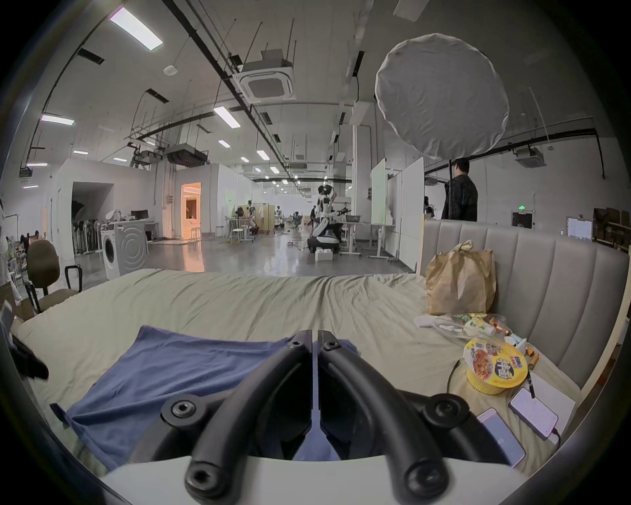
- Identify whichever of the shirt at <190, 369> and the surface at <405, 313> lies farther from the camera. Don't guess: give "null" if it isn't shown.
= surface at <405, 313>
- Of the two, the surface at <350, 277> and the surface at <328, 108>, which is closest to the camera?
= surface at <350, 277>
- Which of the brown paper bag and the surface at <332, 131> is at the front, depth-wise? Don't guess: give "null" if it isn't shown.
= brown paper bag
- Depth estimate for the surface at <239, 190>, please. In cm, please. Digits only.
= 705.9
